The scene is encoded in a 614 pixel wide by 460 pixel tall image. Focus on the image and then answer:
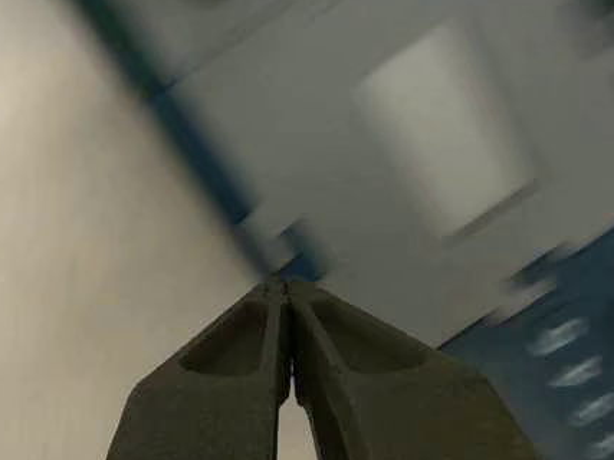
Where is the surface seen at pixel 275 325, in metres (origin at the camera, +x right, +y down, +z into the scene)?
(-0.006, 0.017, 0.111)

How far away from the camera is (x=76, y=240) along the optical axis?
231 mm

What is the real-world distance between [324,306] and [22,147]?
0.491 ft

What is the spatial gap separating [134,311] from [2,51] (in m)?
0.110

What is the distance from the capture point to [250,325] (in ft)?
0.360

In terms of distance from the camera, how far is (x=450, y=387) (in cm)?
8.7

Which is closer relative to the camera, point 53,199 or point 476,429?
point 476,429

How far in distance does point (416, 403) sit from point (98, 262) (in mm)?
179

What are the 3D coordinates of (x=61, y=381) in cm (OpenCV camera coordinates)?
(-9.9, 6.1, 24.5)

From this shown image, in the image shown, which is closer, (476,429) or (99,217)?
(476,429)

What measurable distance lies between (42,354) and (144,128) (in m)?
0.099

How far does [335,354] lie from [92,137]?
0.156 metres

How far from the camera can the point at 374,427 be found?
0.267ft

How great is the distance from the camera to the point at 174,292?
24.7 cm

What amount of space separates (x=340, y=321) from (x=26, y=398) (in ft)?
0.601

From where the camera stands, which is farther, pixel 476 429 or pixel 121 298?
pixel 121 298

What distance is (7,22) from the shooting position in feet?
0.664

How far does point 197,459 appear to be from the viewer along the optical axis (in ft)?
0.234

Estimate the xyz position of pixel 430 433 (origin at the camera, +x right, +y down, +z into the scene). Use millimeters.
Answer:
(14, 24, 77)

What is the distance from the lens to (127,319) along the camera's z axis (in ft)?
0.805

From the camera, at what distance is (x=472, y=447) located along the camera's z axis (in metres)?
0.075
